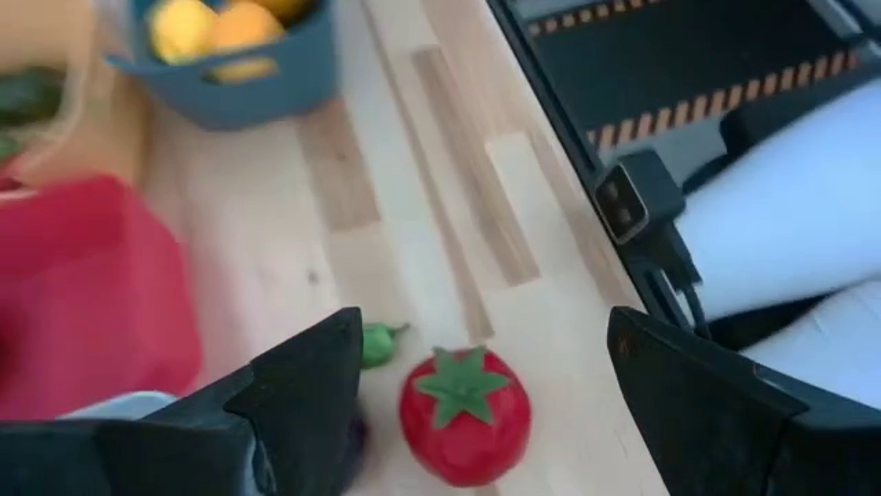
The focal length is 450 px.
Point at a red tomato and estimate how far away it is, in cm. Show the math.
Position in the image: (463, 408)
Edges: (420, 363), (510, 467)
Apparent span = sqrt((510 - 420)^2 + (467 - 363)^2) = 138 px
Actual span ≈ 6.5 cm
Distance from the camera = focal length * actual span / apparent span = 450 * 6.5 / 138 = 21.2 cm
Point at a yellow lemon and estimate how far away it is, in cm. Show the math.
Position in the image: (172, 43)
Edges: (150, 32), (209, 32)
Apparent span = 209 - 150 = 59 px
Actual span ≈ 4.3 cm
Distance from the camera = focal length * actual span / apparent span = 450 * 4.3 / 59 = 32.8 cm
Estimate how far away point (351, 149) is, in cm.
32.8
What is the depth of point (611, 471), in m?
0.25
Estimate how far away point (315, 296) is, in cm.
28.9
